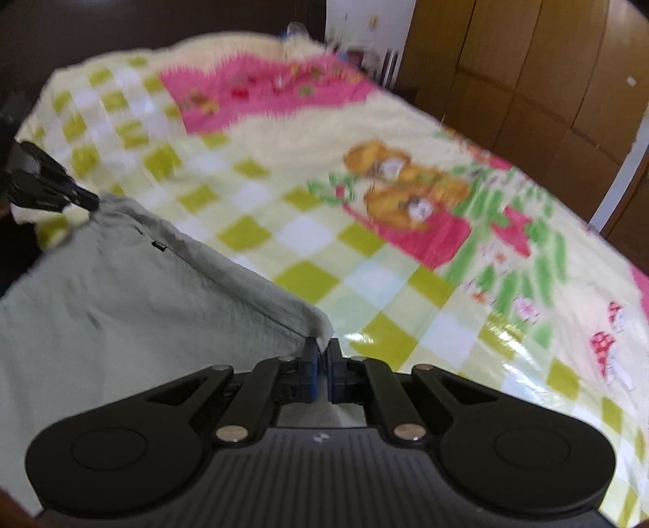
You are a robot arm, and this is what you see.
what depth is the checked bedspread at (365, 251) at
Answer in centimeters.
Its depth is about 37.9 centimeters.

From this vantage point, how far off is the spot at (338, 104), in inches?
30.9 inches from the camera.

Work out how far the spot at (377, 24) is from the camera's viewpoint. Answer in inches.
Around 52.7 inches.

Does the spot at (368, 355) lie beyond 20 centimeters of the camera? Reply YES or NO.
YES

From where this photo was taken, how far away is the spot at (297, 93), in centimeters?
It's 77.9 centimeters away.

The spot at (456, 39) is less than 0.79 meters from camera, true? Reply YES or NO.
NO

